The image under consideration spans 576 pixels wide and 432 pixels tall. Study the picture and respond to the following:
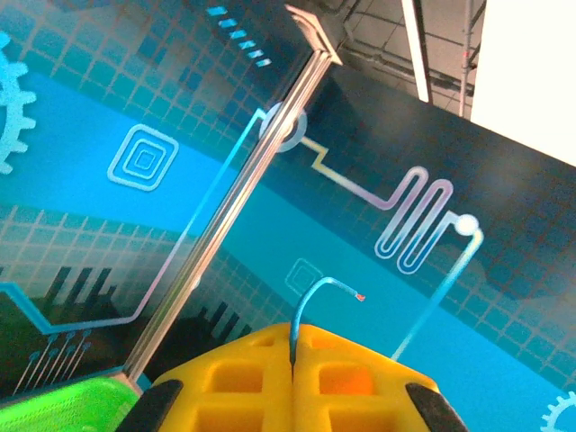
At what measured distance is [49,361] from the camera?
0.72 m

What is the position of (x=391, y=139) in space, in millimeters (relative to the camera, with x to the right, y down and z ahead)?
(221, -162, 743)

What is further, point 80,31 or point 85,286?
point 85,286

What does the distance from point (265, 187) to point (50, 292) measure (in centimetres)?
48.8

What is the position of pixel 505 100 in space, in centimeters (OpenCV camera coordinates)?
(163.7, -86.7, 261.1)

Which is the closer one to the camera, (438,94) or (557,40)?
(557,40)

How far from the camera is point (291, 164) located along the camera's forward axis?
838 mm

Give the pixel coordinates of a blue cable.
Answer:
(317,286)

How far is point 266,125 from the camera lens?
842 mm

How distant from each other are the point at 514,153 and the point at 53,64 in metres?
0.75

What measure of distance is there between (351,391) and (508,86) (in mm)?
3006

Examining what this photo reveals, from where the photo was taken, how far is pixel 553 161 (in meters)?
0.61

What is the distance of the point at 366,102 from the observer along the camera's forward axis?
30.62 inches

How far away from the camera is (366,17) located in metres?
3.54

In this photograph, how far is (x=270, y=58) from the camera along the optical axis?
2.413 ft

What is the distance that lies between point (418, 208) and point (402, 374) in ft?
2.24

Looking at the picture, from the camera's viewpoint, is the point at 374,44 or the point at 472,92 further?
the point at 374,44

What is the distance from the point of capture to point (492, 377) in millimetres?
612
